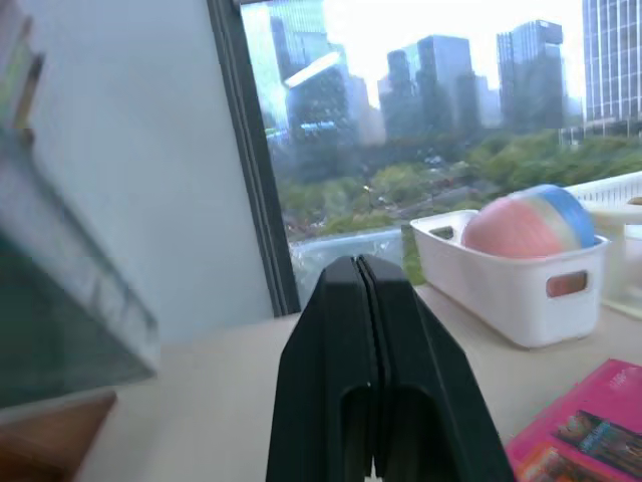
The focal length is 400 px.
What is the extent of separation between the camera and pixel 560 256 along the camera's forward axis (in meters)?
0.333

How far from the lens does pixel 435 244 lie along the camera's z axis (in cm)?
47.2

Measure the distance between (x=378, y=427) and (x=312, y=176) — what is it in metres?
0.750

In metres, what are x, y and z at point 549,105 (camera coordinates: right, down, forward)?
(0.514, -0.309, 0.883)

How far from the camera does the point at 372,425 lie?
0.063 meters

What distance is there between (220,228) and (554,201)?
0.516 meters

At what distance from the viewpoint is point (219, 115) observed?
2.243 ft

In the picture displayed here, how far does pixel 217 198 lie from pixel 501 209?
0.473m

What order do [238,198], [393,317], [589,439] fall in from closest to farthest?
[393,317]
[589,439]
[238,198]

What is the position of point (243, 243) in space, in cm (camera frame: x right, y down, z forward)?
(-13.9, 0.1, 71.4)

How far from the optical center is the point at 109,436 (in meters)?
0.349

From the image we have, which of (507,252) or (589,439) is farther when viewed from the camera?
(507,252)

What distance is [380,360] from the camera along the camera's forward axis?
0.205ft

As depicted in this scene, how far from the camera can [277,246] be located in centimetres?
73.0

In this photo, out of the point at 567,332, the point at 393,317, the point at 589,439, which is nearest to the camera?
the point at 393,317

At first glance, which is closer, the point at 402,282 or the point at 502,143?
the point at 402,282

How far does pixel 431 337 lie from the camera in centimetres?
6.7

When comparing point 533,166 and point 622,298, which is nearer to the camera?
point 622,298

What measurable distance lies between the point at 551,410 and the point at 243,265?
21.89 inches

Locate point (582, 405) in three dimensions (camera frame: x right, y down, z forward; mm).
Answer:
(159, 99, 238)

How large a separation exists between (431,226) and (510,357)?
22.5 centimetres

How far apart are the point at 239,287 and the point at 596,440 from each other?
0.584 meters

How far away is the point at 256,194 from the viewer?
720 millimetres
